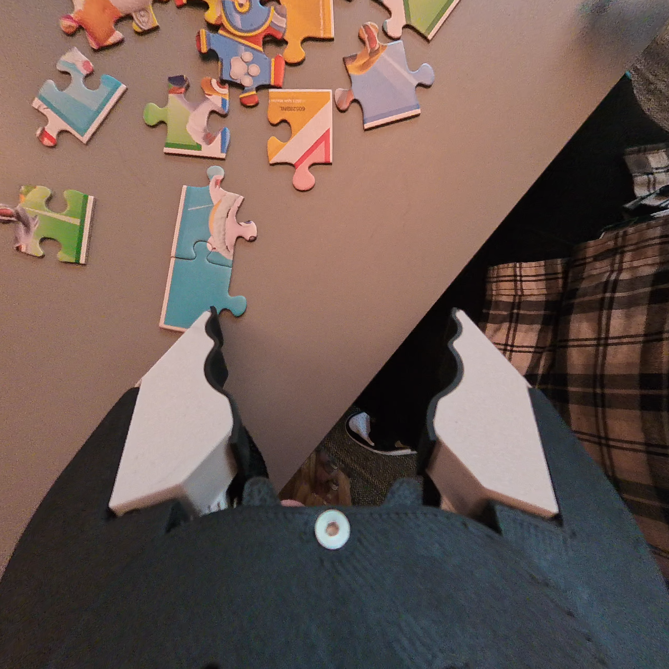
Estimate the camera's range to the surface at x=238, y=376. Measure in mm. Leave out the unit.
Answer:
154
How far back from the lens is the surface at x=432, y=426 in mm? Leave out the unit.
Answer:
71
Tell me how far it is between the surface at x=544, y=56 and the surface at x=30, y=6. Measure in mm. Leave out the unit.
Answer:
270
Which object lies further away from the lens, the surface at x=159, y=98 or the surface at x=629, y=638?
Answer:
surface at x=159, y=98
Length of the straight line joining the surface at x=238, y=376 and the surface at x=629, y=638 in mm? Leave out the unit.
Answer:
149
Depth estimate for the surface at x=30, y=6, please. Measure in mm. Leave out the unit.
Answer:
146
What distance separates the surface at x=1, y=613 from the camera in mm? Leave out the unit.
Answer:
43
